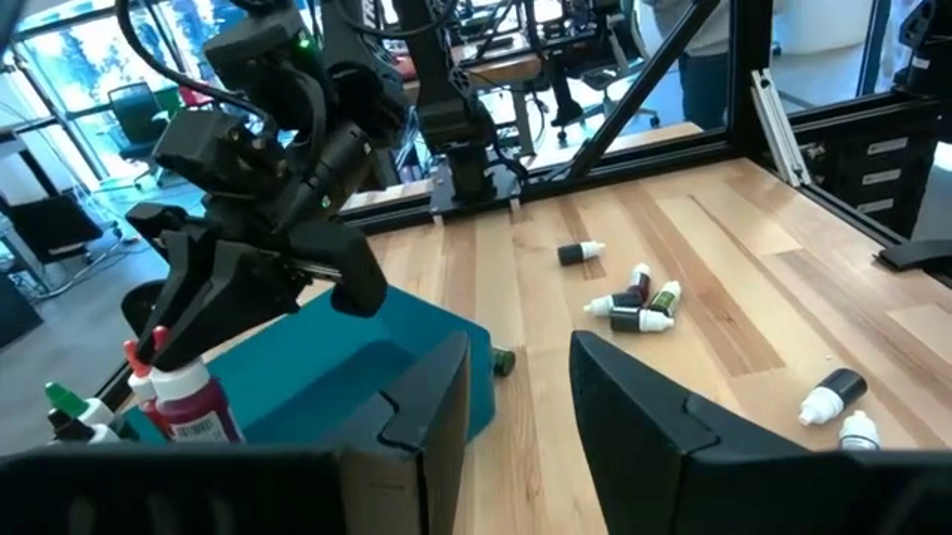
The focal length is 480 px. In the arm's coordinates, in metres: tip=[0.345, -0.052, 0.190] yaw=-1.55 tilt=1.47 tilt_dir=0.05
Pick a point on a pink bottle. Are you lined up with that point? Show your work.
Pink bottle: pixel (194, 409)
Spot straight below the gripper: below the picture
Error right in the picture ~ -0.196 m
Error up in the picture ~ 0.119 m
Picture right, in the arm's axes = (cos(yaw), sin(yaw)) = (cos(-1.55), sin(-1.55)) = (0.021, -1.000)
Picture up, in the arm's axes = (-sin(yaw), cos(yaw)) = (1.000, 0.021)
Move = error right * picture right + error up * picture up = -0.196 * (0.021, -1.000) + 0.119 * (1.000, 0.021) = (0.115, 0.198) m
Target = tip + move = (0.345, -0.052) + (0.115, 0.198) = (0.460, 0.146) m
Length of the move = sqrt(0.115**2 + 0.198**2) = 0.229 m
Lined up (within 0.02 m)? 0.229 >= 0.02, so no
